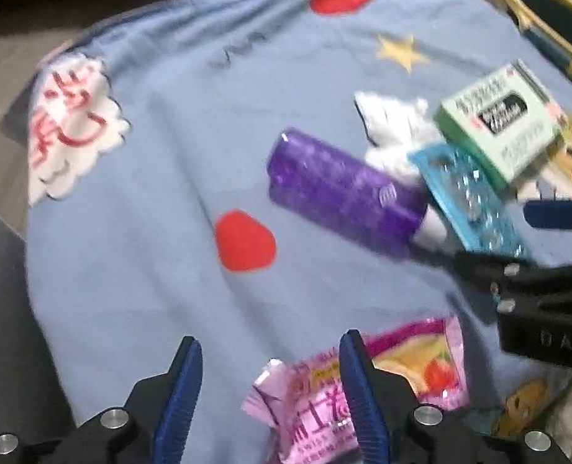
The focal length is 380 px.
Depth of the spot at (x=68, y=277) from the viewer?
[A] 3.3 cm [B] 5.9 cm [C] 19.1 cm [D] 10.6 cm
C
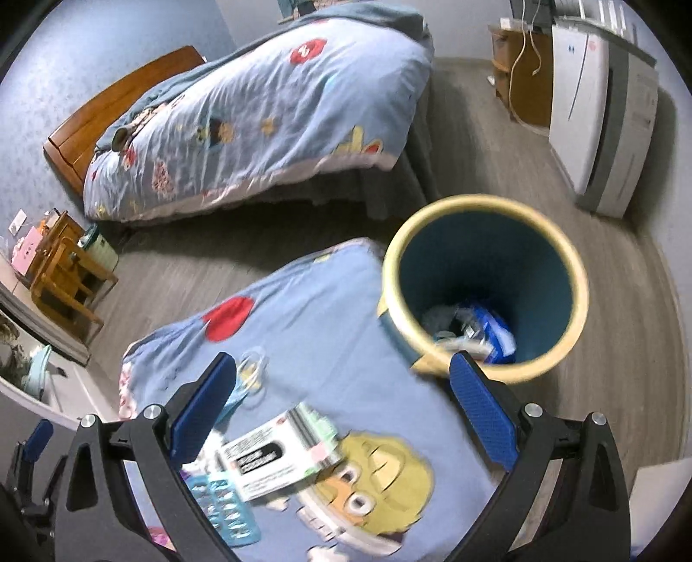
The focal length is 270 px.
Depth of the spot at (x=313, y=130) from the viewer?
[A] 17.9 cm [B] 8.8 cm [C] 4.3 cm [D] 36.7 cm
D
